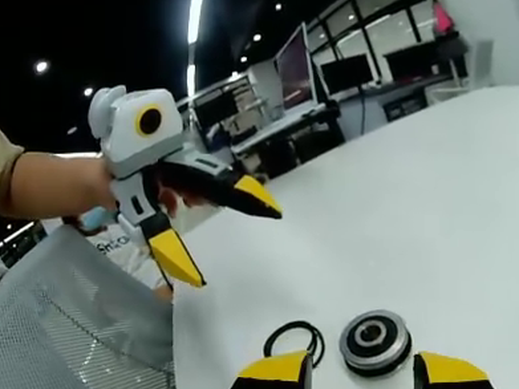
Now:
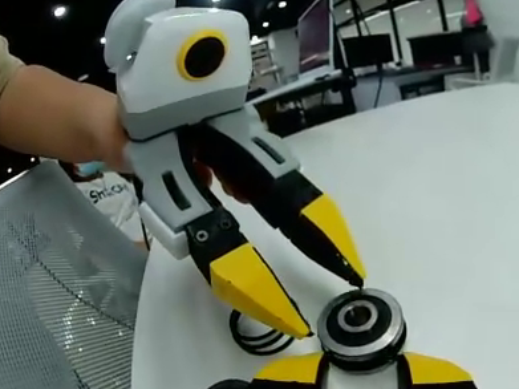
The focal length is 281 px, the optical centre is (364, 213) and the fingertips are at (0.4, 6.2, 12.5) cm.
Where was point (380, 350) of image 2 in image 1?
[394, 357]
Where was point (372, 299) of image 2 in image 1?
[380, 318]
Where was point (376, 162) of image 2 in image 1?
[368, 192]
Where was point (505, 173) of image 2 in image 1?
[487, 186]
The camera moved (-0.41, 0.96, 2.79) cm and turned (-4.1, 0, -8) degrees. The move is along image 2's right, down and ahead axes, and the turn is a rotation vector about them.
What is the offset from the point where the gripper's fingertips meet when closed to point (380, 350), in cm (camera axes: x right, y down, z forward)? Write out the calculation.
In image 1: (394, 357)
Lens distortion: too large to triangulate
Depth by eye ≈ 11.1 cm
Right of the camera ≈ 0.7 cm
Down from the camera ≈ 5.9 cm
From the fingertips = (right, down, depth) − fingertips = (0.7, 5.9, 11.1) − (0.4, 6.2, 12.5) = (0.3, -0.3, -1.4) cm
Between the fingers? yes
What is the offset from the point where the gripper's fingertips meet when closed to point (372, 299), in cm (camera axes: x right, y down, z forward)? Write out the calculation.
In image 1: (380, 318)
Lens distortion: small
Without the rotation = (380, 318) rotated by (4.1, 0, 8) degrees = (367, 297)
Shift in x = 367 − 372 = -5 px, too small to triangulate
Depth by eye ≈ 13.1 cm
Right of the camera ≈ 0.4 cm
Down from the camera ≈ 4.2 cm
From the fingertips = (right, down, depth) − fingertips = (0.4, 4.2, 13.1) − (0.4, 6.2, 12.5) = (0.0, -2.0, 0.6) cm
Between the fingers? no
